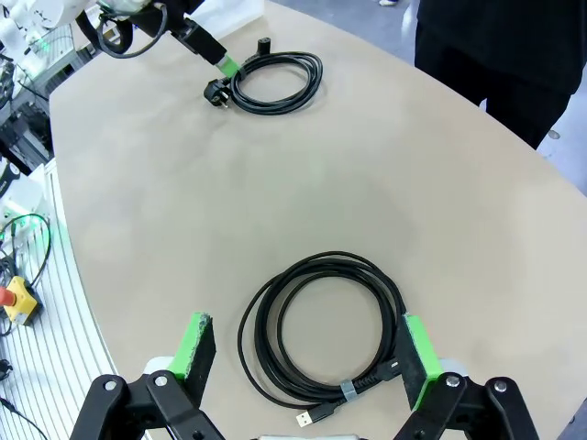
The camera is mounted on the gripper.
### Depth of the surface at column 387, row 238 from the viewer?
35.0 cm

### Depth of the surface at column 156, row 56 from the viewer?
63.4 cm

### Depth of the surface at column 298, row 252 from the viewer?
36.1 cm

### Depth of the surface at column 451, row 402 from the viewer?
7.7 cm

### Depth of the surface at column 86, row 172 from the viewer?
49.5 cm

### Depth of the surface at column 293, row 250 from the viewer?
36.3 cm

